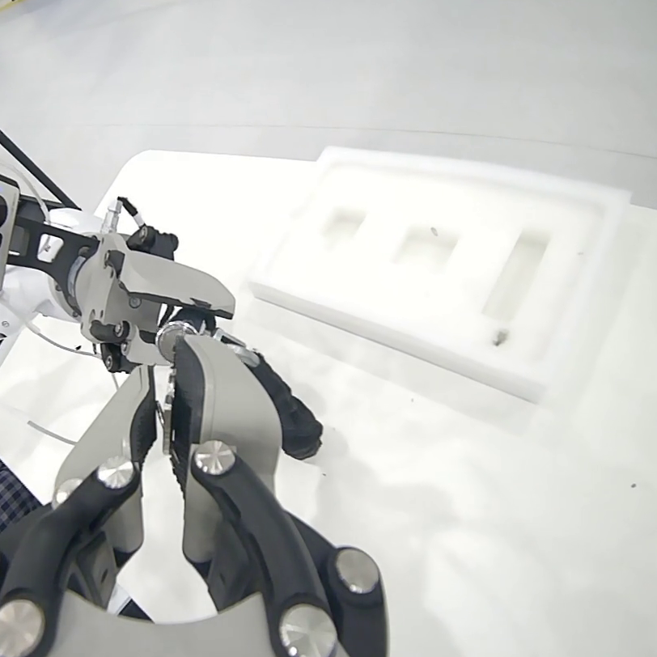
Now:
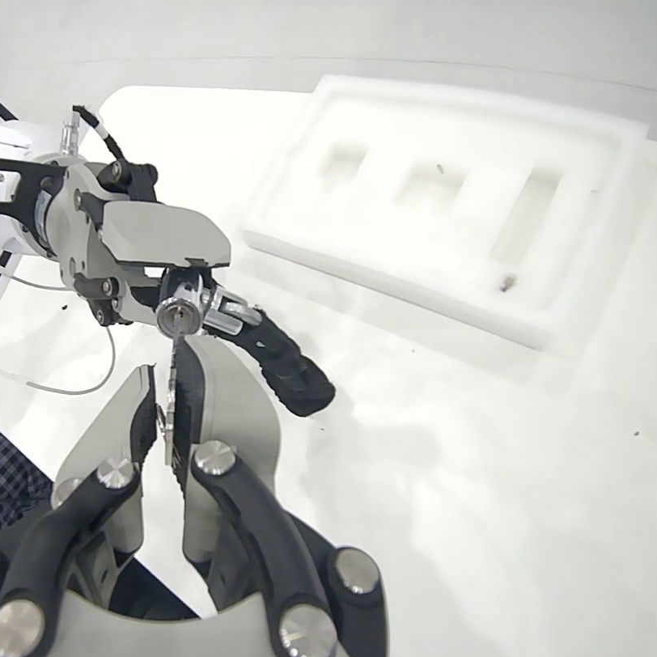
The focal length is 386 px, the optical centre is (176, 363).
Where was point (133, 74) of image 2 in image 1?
[154, 138]
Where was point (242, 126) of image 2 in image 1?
[251, 189]
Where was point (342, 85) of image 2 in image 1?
[343, 155]
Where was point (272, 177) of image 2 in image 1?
[277, 235]
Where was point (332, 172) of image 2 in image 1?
[334, 232]
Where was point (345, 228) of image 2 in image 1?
[345, 283]
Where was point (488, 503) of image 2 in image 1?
[488, 553]
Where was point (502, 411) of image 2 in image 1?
[498, 461]
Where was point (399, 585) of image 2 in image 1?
[406, 640]
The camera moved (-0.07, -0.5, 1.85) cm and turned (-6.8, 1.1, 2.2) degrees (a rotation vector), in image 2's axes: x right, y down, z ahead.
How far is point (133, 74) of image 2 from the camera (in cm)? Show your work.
Match in image 1: (154, 138)
Lens distortion: too large to triangulate
Depth by eye: about 149.1 cm
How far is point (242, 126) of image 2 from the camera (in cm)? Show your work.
Match in image 1: (251, 189)
Lens distortion: too large to triangulate
Depth by eye: about 49.7 cm
